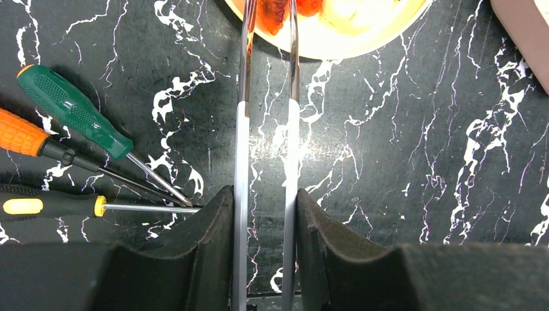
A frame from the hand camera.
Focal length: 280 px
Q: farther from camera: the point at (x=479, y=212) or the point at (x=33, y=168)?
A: point at (x=479, y=212)
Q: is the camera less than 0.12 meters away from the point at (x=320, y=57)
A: nope
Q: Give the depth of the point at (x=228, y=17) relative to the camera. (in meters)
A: 0.224
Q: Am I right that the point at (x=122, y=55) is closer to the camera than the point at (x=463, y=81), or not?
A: yep
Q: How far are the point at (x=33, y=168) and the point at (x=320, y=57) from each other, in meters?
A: 0.253
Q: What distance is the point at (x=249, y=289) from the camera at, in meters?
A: 0.314
